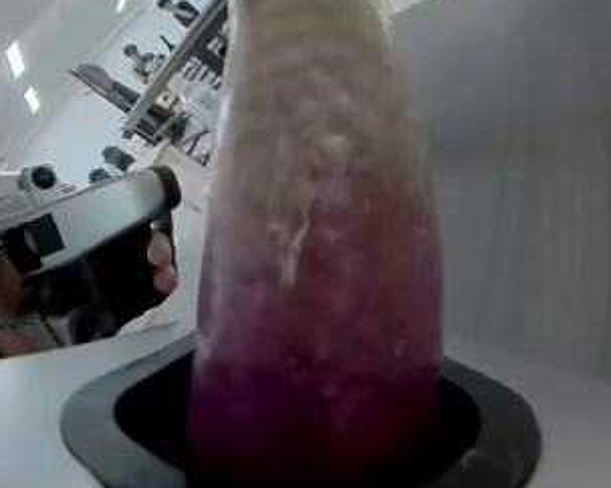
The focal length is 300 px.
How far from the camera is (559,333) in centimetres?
16.5

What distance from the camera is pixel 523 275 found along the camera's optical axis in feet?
0.639

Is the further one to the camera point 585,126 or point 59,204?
point 585,126

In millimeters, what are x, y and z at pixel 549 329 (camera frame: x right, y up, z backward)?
(156, -63, -171)

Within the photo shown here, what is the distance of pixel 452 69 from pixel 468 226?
216 mm

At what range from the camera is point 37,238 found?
0.114 meters

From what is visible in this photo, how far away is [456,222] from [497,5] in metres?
0.321

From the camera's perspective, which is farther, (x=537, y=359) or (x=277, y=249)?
(x=537, y=359)

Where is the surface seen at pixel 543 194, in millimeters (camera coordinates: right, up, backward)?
(185, 29, -200)

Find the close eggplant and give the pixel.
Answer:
(309, 208)

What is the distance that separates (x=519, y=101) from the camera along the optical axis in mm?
235

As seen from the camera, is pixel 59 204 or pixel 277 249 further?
pixel 59 204

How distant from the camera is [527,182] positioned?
0.697 feet

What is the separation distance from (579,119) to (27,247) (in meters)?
0.381

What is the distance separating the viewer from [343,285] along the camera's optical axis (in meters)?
0.053

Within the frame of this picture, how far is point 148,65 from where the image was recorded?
3.922 metres

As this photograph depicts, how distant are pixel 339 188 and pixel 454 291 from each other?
0.707 ft

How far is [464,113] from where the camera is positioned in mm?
280
